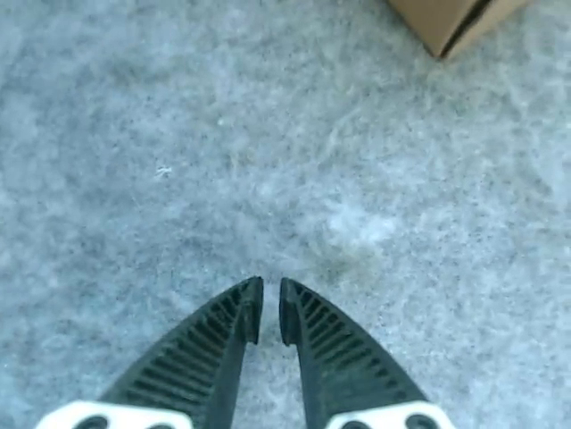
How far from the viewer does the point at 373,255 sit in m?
0.136

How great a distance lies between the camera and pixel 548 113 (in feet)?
0.467

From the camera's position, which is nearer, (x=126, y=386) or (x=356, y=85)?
(x=126, y=386)

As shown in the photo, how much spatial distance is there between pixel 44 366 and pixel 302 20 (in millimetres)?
149

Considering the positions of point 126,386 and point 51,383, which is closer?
point 126,386

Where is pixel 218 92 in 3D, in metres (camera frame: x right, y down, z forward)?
(-0.028, -0.044, 0.145)

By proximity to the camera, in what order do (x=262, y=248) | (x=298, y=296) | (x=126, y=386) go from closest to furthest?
(x=126, y=386), (x=298, y=296), (x=262, y=248)

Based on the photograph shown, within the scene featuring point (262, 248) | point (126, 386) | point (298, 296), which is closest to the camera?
point (126, 386)

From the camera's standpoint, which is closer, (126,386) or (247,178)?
(126,386)

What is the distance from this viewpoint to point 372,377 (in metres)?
0.087

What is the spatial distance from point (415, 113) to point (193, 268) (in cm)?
9.4

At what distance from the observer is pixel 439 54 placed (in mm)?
144

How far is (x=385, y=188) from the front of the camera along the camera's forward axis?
0.456 ft

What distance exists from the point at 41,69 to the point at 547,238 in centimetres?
18.8

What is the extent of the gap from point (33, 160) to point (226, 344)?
0.332 ft

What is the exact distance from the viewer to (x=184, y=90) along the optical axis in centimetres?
14.6

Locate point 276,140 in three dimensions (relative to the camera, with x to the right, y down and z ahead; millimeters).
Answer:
(-7, -26, 142)

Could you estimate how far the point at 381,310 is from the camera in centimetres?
13.3

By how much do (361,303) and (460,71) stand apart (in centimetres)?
8.9

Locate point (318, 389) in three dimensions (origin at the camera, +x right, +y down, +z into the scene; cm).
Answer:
(0.5, 3.6, 8.3)

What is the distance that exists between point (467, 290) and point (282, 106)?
8.9 centimetres

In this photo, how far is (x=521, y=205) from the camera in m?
0.138

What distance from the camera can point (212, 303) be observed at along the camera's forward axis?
11.1 cm
